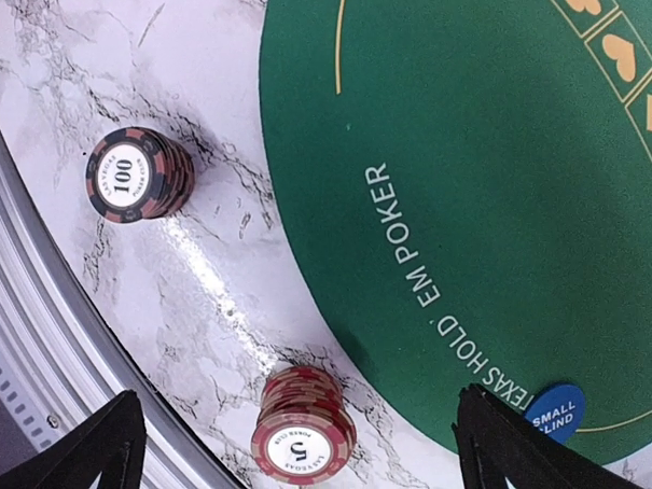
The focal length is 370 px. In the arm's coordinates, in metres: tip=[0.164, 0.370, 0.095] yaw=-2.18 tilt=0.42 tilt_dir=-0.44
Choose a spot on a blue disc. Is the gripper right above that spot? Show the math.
Blue disc: at (557, 413)
Where the gripper would land: (313, 327)
Gap right in the image: about 0.145 m
Gap up in the image: about -0.062 m
Image right, in the arm's axes = (cos(yaw), sin(yaw)) = (cos(-2.18), sin(-2.18)) = (-0.572, -0.820)
Image up, in the arm's axes = (-sin(yaw), cos(yaw)) = (0.820, -0.572)
Move = gap right * image right + gap up * image up = 0.145 * (-0.572, -0.820) + (-0.062) * (0.820, -0.572) = (-0.134, -0.083) m
Goal = tip + move = (0.164, 0.370) + (-0.134, -0.083) = (0.030, 0.287) m
Distance to move = sqrt((-0.134)^2 + (-0.083)^2) = 0.158 m
Lined up (within 0.02 m)? 0.158 >= 0.02, so no
